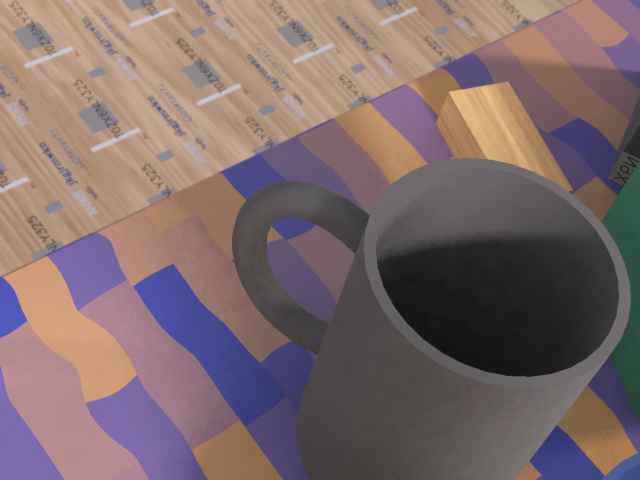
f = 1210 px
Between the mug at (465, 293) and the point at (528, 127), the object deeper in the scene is the point at (528, 127).
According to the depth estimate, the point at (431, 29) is one hundred seventy-nine centimetres from the camera.
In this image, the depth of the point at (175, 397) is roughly thirty-six centimetres.
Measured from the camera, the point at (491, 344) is thirty-seven centimetres away.
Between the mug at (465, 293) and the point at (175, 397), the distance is nine centimetres.
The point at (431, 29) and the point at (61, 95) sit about fifty-six centimetres from each other.
